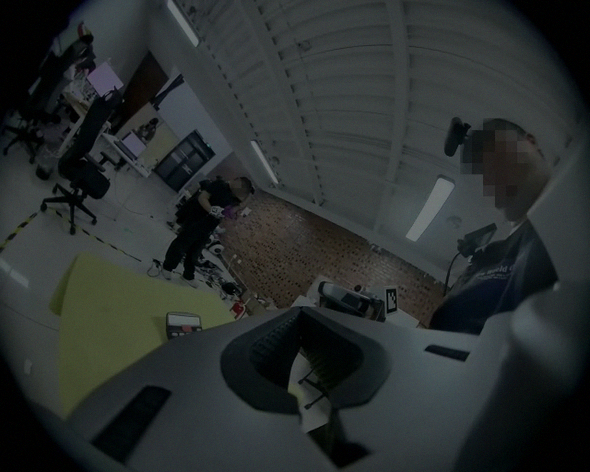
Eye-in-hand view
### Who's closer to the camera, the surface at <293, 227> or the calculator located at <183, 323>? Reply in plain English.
The calculator located at <183, 323>.

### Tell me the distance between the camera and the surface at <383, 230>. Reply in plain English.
Estimated at 2.6 m.

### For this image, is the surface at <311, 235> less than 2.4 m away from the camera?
No.

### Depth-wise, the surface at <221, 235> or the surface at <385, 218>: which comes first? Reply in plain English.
The surface at <385, 218> is the nearer one.

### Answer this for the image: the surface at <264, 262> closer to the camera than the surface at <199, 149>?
Yes.

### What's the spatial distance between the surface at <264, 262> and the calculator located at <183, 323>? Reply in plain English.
Straight line: 2.9 m.

